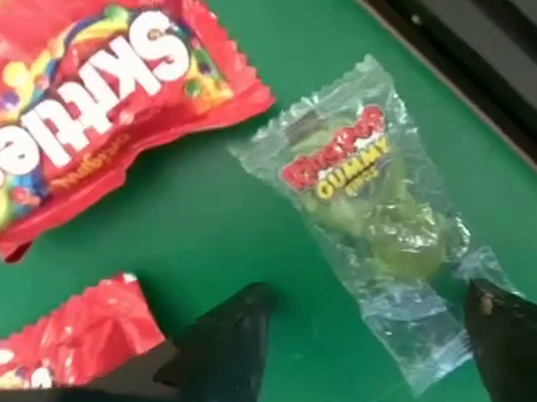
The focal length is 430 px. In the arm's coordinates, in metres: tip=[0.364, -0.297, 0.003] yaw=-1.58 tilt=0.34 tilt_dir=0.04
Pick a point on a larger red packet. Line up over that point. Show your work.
Larger red packet: pixel (77, 97)
Where the gripper would land: (364, 308)
Error right in the picture ≈ -0.064 m
Error up in the picture ≈ 0.049 m
Picture right, in the arm's axes = (cos(yaw), sin(yaw)) = (cos(-1.58), sin(-1.58)) = (-0.009, -1.000)
Picture up, in the arm's axes = (-sin(yaw), cos(yaw)) = (1.000, -0.009)
Move = error right × picture right + error up × picture up = -0.064 × (-0.009, -1.000) + 0.049 × (1.000, -0.009) = (0.050, 0.064) m
Target = tip + move = (0.364, -0.297) + (0.050, 0.064) = (0.414, -0.233) m
Distance to move = √(0.050² + 0.064²) = 0.081 m
Already lined up (within 0.02 m)? 0.081 ≥ 0.02, so no
